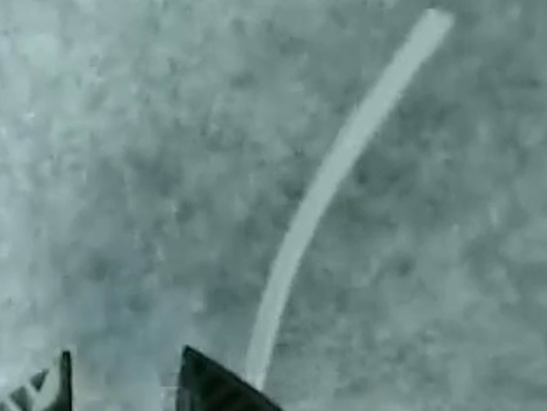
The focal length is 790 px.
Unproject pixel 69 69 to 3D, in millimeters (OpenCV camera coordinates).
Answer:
(-31, -21, 119)

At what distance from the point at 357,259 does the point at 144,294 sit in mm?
34

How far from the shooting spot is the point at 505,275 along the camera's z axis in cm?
13.1

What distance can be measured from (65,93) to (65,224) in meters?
0.020

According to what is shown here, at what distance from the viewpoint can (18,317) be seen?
126 mm

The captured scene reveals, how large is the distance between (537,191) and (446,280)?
0.062 ft

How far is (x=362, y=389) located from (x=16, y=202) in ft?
0.211

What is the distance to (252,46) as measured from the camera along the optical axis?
120 millimetres

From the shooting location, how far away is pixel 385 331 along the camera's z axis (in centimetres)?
12.9

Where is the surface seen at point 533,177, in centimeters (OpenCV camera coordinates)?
(3.9, -0.4, 12.9)

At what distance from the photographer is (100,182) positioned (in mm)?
122

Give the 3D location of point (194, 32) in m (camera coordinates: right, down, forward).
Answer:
(-0.012, -0.025, 0.120)

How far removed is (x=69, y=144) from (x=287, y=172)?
0.034 m

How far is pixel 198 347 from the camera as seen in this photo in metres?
0.128

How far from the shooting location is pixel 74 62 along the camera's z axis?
4.69 inches

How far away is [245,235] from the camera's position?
0.124 m

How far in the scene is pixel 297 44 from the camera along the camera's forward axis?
12.0cm
